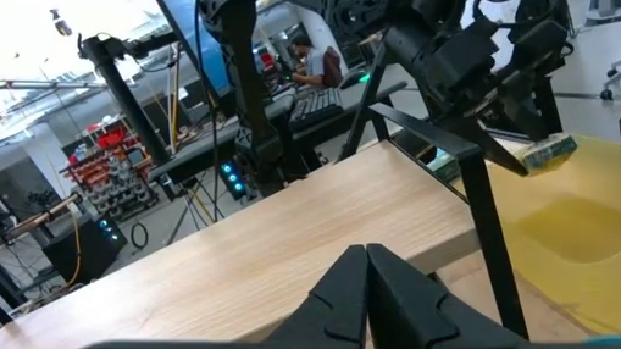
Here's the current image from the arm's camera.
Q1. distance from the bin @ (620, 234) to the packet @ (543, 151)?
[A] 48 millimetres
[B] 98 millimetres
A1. B

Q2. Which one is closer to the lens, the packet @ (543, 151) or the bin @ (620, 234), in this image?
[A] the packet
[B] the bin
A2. B

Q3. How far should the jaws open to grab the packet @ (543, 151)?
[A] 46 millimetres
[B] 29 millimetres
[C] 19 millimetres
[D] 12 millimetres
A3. B

